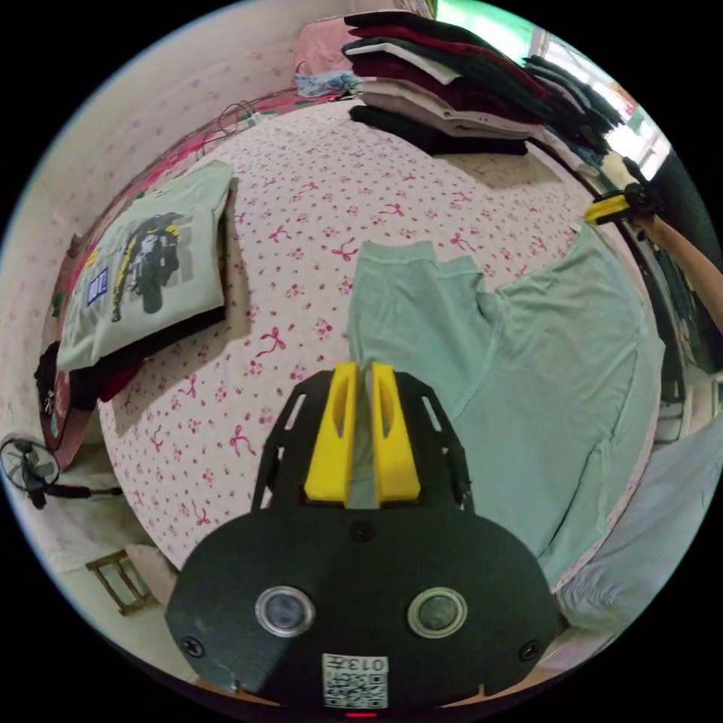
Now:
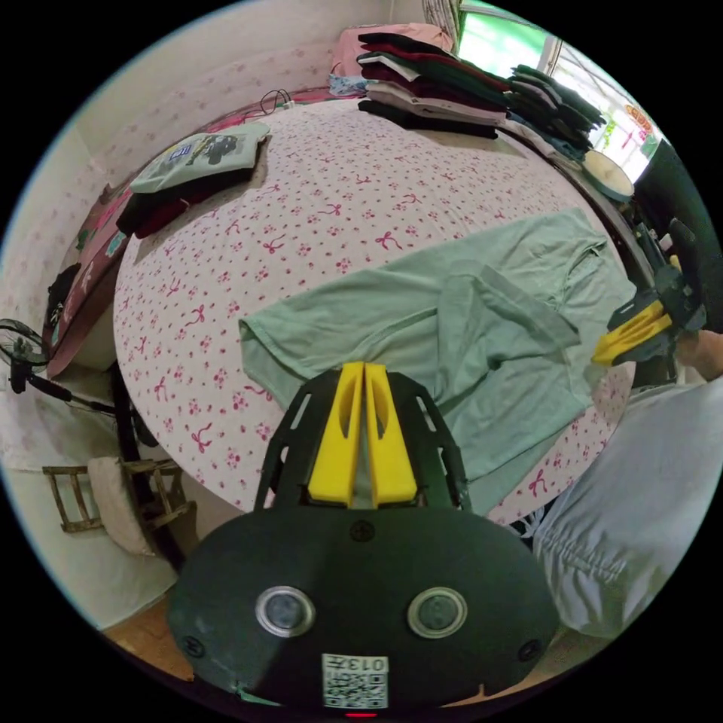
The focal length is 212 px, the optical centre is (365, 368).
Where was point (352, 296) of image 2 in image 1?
hidden
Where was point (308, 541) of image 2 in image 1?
on the gripper
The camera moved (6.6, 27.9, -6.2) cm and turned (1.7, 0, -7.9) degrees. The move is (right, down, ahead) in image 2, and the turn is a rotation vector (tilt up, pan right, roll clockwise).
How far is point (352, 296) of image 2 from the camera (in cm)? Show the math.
Same point in image 1: hidden, so can't triangulate
Estimated depth: about 21.8 cm
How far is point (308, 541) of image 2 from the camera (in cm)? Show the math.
Same point in image 1: it moves with the camera, so can't triangulate
Estimated depth: about 4.2 cm
